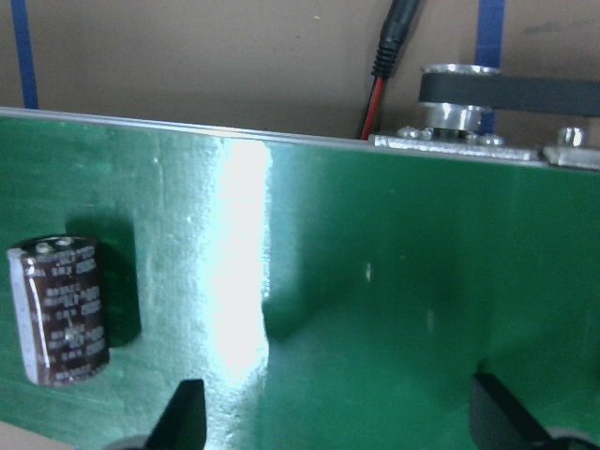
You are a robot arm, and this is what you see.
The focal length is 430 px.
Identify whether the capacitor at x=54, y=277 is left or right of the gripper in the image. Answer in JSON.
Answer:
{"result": "left"}
